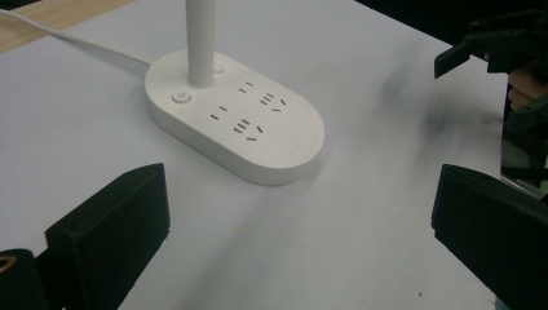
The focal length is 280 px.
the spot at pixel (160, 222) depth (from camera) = 8.1 cm
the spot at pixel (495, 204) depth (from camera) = 6.8 cm
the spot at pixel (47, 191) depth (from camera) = 21.1 cm
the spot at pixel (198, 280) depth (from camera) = 19.6 cm
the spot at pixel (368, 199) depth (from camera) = 26.4 cm
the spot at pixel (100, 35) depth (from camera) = 32.3 cm
